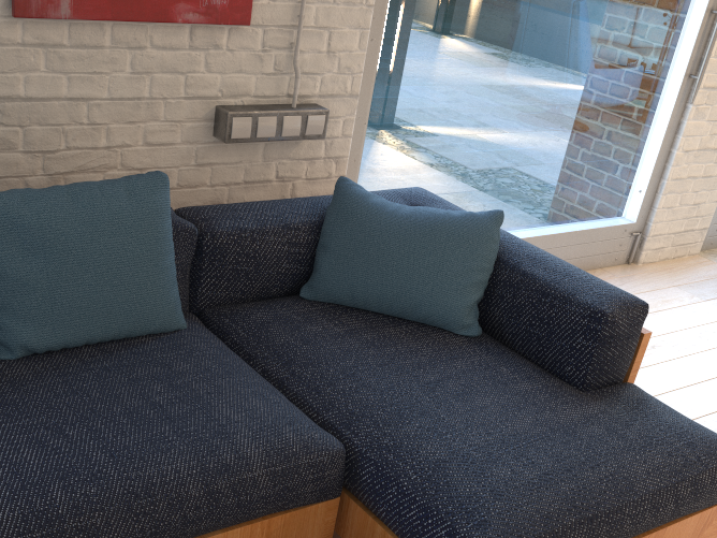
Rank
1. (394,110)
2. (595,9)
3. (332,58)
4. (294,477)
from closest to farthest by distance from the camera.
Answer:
(294,477) < (332,58) < (394,110) < (595,9)

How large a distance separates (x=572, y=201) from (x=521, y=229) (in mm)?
332

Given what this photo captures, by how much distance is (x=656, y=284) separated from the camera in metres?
4.76

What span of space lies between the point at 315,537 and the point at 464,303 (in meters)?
0.87

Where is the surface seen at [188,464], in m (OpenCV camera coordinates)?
(-0.37, 0.42, 1.98)

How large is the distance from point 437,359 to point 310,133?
1.01m

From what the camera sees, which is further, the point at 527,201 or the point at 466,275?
the point at 527,201

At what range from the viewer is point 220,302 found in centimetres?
280

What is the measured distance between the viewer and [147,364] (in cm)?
231

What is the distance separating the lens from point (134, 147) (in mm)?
2936

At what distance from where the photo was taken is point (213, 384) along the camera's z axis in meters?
2.27

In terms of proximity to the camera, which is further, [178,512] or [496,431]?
[496,431]

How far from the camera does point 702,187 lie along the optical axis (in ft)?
16.5

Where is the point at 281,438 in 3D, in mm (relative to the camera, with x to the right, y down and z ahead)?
(-177, 393, 2137)

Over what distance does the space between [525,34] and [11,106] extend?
2.14 meters

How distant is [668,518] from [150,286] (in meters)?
1.43

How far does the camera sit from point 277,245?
284 cm

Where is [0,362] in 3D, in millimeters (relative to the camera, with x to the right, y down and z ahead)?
(-867, 223, 2204)

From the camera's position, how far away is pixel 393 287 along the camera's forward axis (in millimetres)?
2791

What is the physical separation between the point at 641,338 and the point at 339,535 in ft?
3.53

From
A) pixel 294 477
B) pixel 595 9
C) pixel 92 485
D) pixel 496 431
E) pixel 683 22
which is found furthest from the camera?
pixel 683 22

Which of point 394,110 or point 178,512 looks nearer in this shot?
point 178,512

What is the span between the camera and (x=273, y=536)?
2.16 meters
